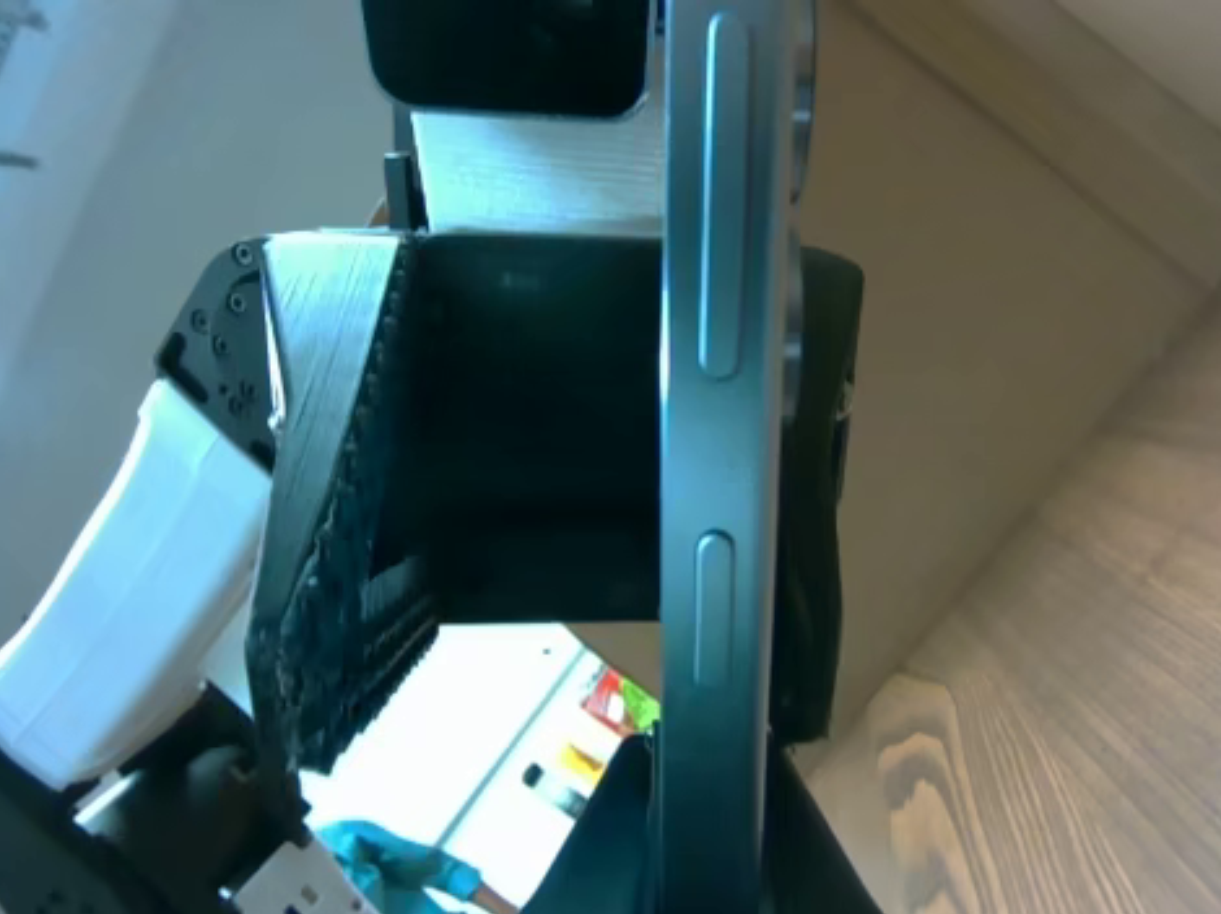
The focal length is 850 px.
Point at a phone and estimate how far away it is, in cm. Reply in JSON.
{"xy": [494, 55], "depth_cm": 12.9}
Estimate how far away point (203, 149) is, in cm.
219.5
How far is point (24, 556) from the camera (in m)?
2.449
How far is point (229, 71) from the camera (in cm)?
214.9
